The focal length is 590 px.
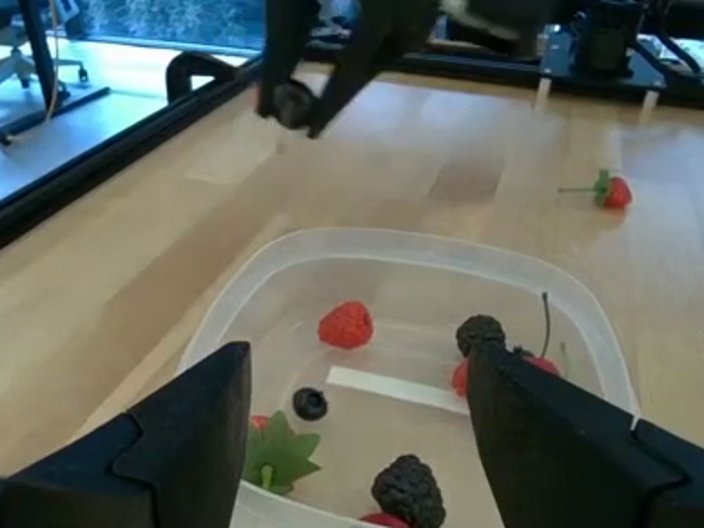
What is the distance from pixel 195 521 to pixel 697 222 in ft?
1.507

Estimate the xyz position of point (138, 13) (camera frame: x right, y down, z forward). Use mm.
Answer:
(-1211, -1418, 3242)

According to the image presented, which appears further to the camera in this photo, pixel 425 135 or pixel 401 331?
pixel 425 135

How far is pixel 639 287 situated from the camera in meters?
0.365

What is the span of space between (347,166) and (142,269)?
0.668 ft

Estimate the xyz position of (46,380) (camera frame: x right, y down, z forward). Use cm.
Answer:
(-14.7, 5.6, 27.1)

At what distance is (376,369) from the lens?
11.39 inches

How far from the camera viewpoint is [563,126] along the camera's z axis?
58.6 cm

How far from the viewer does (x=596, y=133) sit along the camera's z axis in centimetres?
57.5

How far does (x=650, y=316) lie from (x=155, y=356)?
0.897ft

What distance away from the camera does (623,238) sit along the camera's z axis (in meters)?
0.414

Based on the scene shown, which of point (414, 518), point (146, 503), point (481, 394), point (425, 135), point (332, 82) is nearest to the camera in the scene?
point (146, 503)

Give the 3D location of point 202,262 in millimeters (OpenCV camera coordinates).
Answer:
(-94, -1, 361)

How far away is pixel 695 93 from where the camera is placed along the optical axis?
629 millimetres

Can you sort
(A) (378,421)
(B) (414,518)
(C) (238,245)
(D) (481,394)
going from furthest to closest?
(C) (238,245) → (A) (378,421) → (B) (414,518) → (D) (481,394)

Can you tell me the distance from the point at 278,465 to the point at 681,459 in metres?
0.170

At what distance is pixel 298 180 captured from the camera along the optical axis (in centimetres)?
46.3

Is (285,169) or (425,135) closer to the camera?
(285,169)

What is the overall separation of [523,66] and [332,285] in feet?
1.567

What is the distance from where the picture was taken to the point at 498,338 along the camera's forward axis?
0.943 ft

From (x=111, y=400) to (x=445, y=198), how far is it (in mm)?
283

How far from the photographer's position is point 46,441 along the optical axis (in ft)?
0.795
